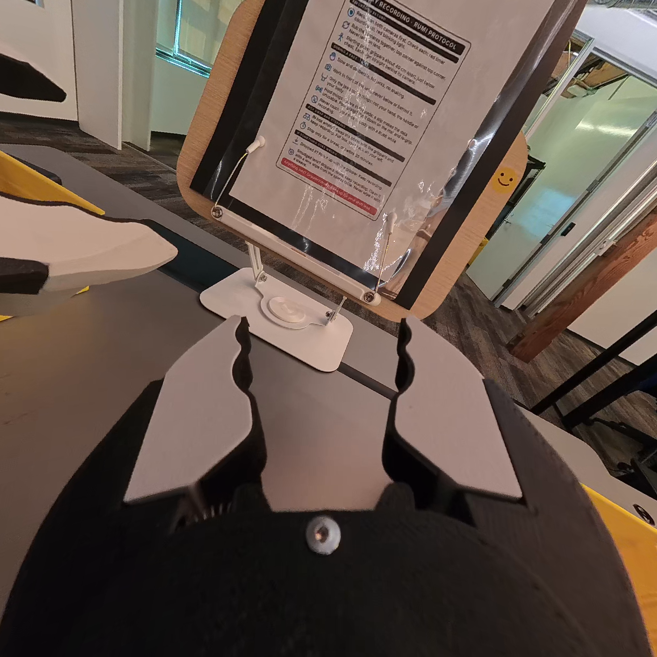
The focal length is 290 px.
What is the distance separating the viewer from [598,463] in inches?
21.03

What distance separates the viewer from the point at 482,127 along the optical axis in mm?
293

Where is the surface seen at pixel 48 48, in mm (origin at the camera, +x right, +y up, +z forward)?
(-2120, 2112, 2225)

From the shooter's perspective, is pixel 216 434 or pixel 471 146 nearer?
pixel 216 434

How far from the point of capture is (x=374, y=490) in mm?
302

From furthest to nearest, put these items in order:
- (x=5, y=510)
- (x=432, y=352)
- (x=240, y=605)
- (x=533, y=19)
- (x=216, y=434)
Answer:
1. (x=533, y=19)
2. (x=5, y=510)
3. (x=432, y=352)
4. (x=216, y=434)
5. (x=240, y=605)

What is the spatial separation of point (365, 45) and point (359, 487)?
44.1cm

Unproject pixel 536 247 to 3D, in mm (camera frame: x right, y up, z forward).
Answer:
(2525, 974, 3572)

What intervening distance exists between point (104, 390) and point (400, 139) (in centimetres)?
37.8

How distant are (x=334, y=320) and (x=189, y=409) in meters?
0.440

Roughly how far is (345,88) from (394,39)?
0.196ft

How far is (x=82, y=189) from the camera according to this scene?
505mm

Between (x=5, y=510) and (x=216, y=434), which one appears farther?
(x=5, y=510)

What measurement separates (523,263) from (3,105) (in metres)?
5.121

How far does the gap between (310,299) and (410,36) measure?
14.10 inches

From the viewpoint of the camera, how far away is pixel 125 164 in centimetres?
249.7

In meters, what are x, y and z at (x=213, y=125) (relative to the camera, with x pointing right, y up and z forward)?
(-0.126, 0.223, 0.323)

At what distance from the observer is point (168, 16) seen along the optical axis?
3014 mm

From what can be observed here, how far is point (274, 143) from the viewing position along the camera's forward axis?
0.318m

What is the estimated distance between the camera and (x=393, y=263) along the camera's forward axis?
1.070ft

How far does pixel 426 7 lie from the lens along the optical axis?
27.7 centimetres

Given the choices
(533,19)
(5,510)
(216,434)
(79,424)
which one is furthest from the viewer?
(533,19)

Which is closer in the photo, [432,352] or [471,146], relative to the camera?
[432,352]
